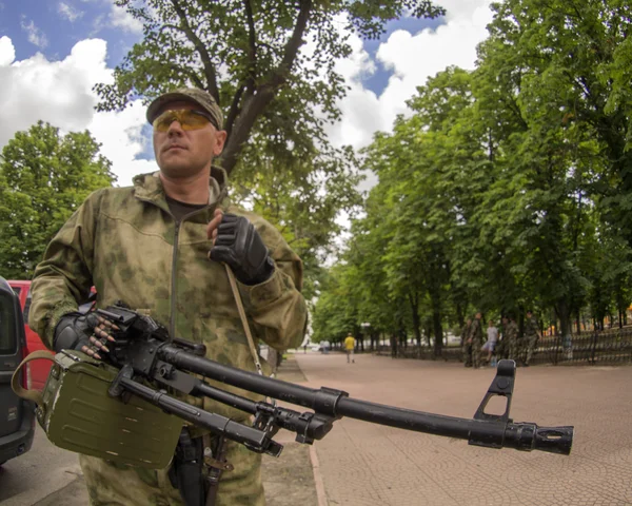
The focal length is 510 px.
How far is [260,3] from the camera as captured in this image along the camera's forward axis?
1041 centimetres

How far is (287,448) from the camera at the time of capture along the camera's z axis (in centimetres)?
690

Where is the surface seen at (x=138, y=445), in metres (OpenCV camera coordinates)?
(-0.57, 0.61, 1.63)

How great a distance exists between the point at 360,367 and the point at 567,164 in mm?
14724

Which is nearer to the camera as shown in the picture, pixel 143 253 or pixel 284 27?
pixel 143 253

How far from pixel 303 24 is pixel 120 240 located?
10.2 metres

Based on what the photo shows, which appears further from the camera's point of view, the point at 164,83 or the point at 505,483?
the point at 164,83

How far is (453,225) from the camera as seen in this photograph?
19.7 m

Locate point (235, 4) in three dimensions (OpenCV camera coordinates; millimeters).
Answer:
(-1646, -5067, 10414)

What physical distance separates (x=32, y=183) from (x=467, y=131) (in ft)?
68.7

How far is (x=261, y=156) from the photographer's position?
42.1 ft

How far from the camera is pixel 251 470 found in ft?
6.38

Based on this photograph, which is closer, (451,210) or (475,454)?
(475,454)

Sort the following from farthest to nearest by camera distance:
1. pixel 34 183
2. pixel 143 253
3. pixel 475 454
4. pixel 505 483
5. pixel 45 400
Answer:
pixel 34 183, pixel 475 454, pixel 505 483, pixel 143 253, pixel 45 400

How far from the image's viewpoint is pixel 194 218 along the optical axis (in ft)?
6.78

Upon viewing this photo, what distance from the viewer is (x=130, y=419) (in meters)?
1.61

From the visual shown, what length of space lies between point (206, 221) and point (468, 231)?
717 inches

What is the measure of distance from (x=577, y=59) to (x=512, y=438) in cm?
1533

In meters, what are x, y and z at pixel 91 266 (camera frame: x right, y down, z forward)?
(-0.91, 0.05, 2.06)

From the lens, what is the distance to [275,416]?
1304mm

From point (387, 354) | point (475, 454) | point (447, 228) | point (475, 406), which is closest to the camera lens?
point (475, 454)

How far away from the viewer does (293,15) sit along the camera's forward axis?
1070 cm

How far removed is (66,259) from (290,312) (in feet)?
2.97
